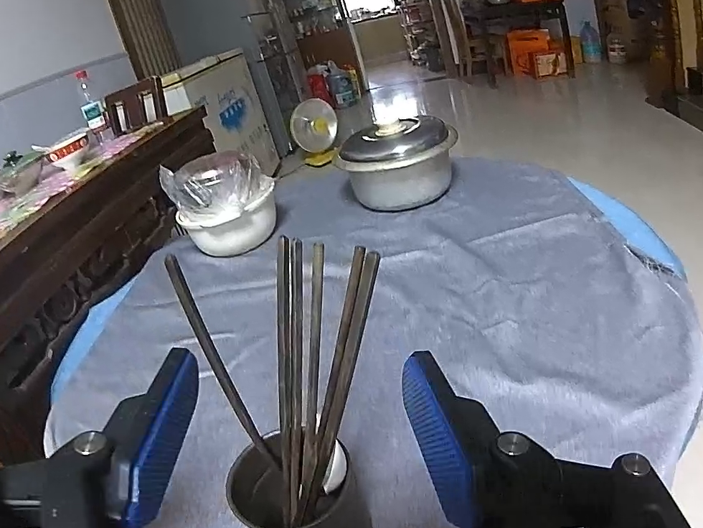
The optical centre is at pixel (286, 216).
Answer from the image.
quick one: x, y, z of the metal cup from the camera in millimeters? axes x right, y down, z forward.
(2, 173, 241)

